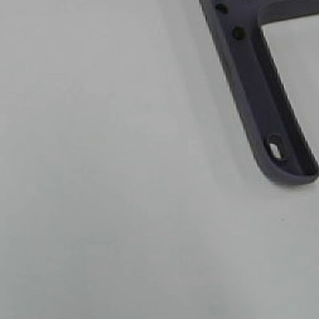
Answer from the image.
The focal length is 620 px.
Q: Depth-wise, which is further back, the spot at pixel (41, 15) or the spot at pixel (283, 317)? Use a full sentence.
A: Depth comparison of the spot at pixel (41, 15) and the spot at pixel (283, 317): the farther is the spot at pixel (41, 15).
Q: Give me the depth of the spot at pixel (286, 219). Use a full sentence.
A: The spot at pixel (286, 219) sits 37.9 centimetres from the camera.
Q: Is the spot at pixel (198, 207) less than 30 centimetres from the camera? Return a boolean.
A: False
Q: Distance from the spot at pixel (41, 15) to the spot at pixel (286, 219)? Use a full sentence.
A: Measured point to point, the spot at pixel (286, 219) and the spot at pixel (41, 15) are 22.8 centimetres apart.
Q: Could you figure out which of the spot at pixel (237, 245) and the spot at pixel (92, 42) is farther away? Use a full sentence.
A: Measured from the camera, the farther of the spot at pixel (237, 245) and the spot at pixel (92, 42) is the spot at pixel (92, 42).
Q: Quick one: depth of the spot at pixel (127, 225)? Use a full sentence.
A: The range from the camera to the spot at pixel (127, 225) is 37.5 centimetres.
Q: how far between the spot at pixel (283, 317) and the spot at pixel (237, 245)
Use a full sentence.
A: The segment joining the spot at pixel (283, 317) and the spot at pixel (237, 245) has a length of 4.8 centimetres.
